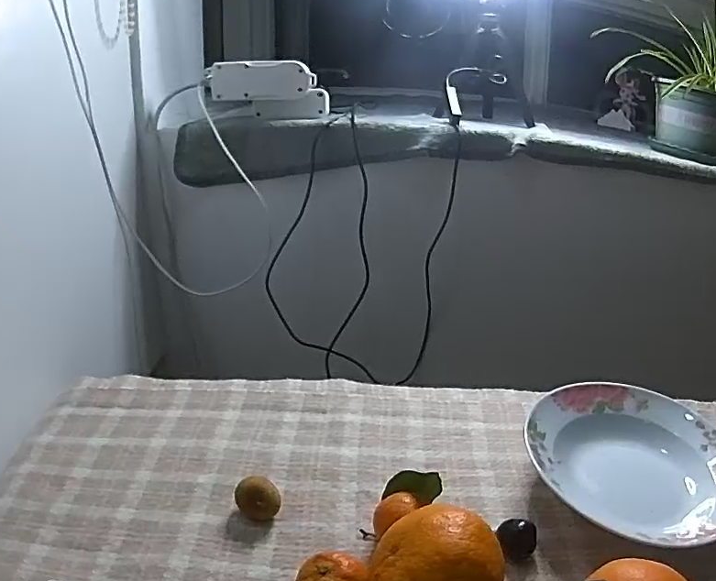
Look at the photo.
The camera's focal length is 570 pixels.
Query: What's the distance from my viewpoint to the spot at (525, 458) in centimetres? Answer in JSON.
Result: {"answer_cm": 39.0}
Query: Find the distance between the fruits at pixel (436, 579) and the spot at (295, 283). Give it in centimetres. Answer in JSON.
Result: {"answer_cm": 53.7}
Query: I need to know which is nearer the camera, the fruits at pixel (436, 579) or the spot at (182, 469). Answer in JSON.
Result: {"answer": "fruits at pixel (436, 579)"}
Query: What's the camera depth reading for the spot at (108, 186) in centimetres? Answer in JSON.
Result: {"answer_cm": 59.6}
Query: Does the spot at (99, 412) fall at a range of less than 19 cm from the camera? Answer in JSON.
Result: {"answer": false}
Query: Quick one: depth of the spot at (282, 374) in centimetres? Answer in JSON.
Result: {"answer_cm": 77.7}
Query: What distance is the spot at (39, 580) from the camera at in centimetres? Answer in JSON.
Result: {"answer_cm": 26.3}
